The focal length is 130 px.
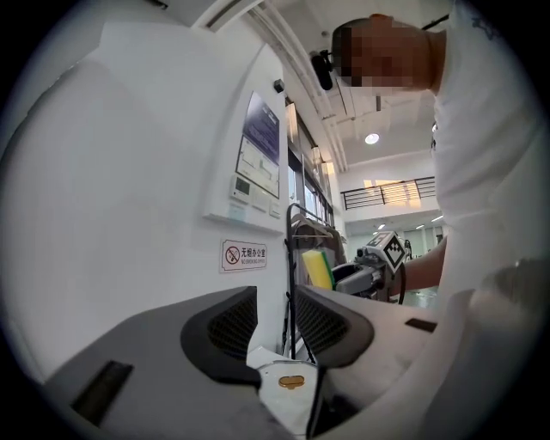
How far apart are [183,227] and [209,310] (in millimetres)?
359

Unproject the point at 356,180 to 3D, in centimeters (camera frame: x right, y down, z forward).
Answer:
(323.3, -159.6, 456.8)

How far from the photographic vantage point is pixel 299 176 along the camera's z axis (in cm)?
199.7

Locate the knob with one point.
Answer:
(291, 381)

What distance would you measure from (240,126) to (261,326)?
915 mm

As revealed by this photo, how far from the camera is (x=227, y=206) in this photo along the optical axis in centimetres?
42.0

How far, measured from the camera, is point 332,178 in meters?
4.374

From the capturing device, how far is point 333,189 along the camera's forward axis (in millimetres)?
4270

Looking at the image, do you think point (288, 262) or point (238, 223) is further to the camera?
point (288, 262)

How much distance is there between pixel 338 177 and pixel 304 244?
203.52 inches

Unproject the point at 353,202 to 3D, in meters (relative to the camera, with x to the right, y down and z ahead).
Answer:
(3.019, -0.709, 4.525)

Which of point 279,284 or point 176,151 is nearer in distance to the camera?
point 176,151

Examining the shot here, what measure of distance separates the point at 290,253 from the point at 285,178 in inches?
18.87

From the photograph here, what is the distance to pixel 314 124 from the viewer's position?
324.6 centimetres

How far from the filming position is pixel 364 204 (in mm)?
4276

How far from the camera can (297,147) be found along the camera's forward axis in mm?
2086

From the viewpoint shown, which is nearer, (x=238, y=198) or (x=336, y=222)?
(x=238, y=198)

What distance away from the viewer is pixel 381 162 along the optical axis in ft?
13.450
